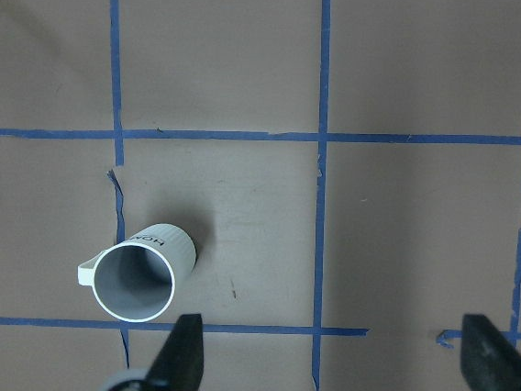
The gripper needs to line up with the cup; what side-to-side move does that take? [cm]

left: 20.5 centimetres

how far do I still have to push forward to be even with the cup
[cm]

32.6 centimetres

